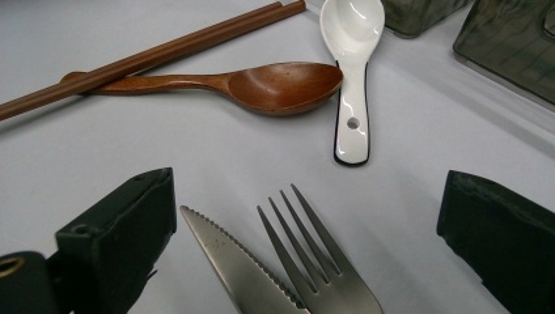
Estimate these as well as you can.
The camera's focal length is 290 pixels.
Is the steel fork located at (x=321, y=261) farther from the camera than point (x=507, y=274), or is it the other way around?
steel fork located at (x=321, y=261)
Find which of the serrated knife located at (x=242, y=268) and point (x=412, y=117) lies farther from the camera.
point (x=412, y=117)
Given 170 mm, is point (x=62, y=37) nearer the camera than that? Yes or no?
no
